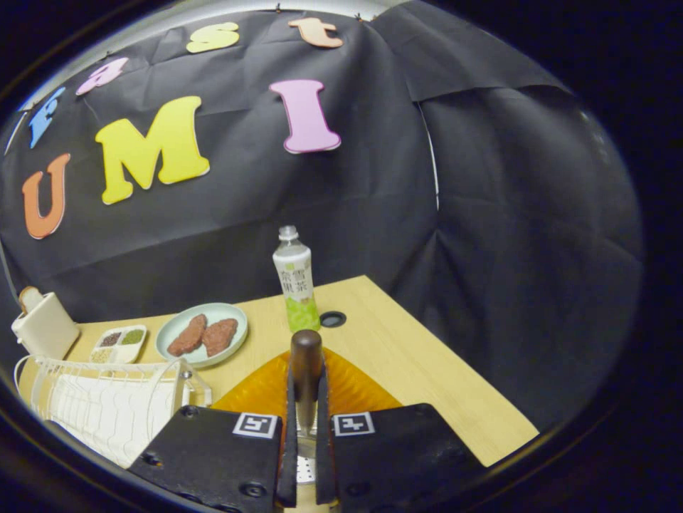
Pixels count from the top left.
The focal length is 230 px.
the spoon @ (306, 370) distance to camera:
10 centimetres
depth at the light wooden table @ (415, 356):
31 centimetres
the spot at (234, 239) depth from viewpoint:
57 centimetres
